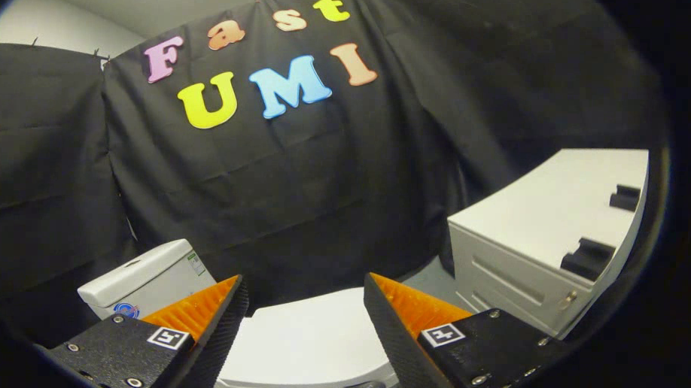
Between the spot at pixel [320, 7] and the spot at pixel [107, 204], the one lying at greater depth is the spot at pixel [320, 7].
By my estimate, the spot at pixel [305, 169] is 108.3cm from the camera.
The estimated depth of the spot at pixel [313, 238] from the camera is 109.8cm.
Comparing the cloth wall at pixel [287, 196] and the spot at pixel [500, 234], the more distant object is the cloth wall at pixel [287, 196].
Measured in 3D, the distance from the cloth wall at pixel [287, 196] to the spot at pixel [287, 97] is 54.8cm.
The spot at pixel [211, 168] lies at roughly 102.1cm from the camera.
The spot at pixel [287, 97] appears at a camera distance of 107.8cm.
